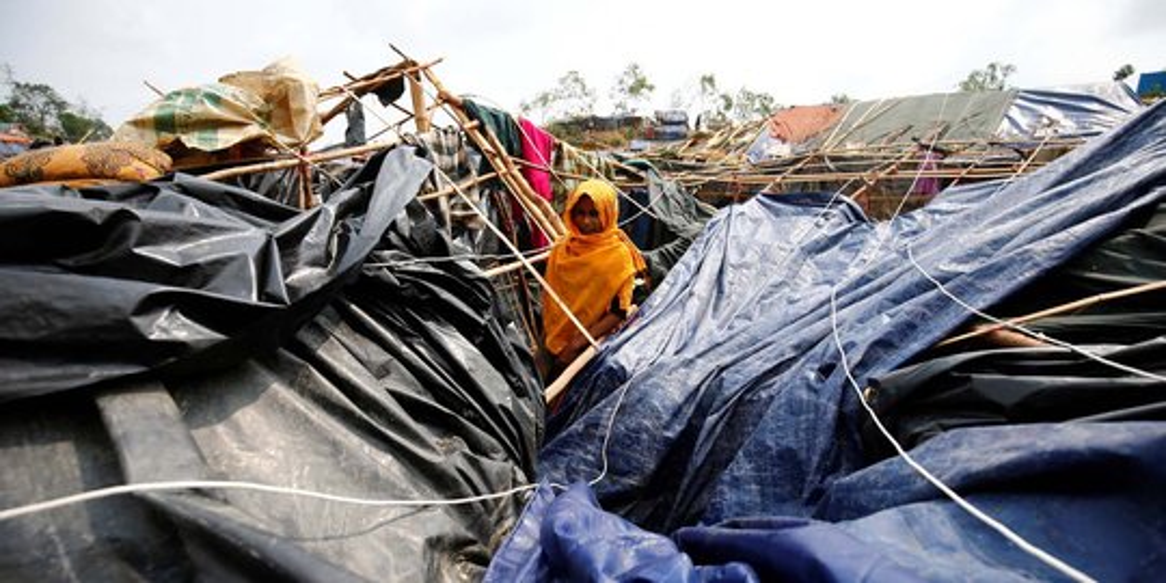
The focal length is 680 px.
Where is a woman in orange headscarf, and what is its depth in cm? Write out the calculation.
Position in the image: (588, 273)
Edges: (568, 363), (605, 182)
Size in pixels = √((605 - 568)² + (363 - 182)²) = 185 px
True size ≈ 97.9 cm
Distance from the camera = focal length × true size / size in pixels = 680 × 97.9 / 185 = 359.8 cm
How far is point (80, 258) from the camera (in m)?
1.635
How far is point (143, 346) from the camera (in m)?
1.545
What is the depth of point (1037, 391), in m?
1.802
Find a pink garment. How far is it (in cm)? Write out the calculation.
Position in the image: (543, 160)
Edges: (532, 121), (543, 245)
Size in pixels = √((543 - 532)² + (245 - 121)²) = 124 px
True size ≈ 85.5 cm
Distance from the camera = focal length × true size / size in pixels = 680 × 85.5 / 124 = 468.9 cm
